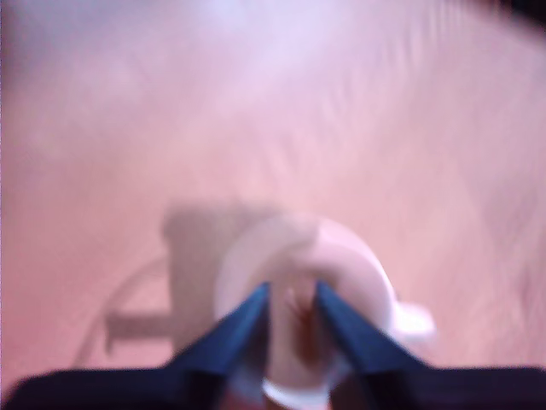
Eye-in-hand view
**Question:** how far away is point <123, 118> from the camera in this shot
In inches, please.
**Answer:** ~12.6 in

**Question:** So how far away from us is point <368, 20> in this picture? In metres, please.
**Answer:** ~0.388 m

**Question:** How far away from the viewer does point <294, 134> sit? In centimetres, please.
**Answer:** ~32.3 cm

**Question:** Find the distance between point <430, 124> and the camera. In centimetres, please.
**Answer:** ~33.5 cm

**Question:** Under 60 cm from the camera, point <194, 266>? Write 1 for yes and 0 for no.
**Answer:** 1

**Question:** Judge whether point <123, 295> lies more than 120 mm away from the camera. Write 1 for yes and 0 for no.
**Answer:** 1

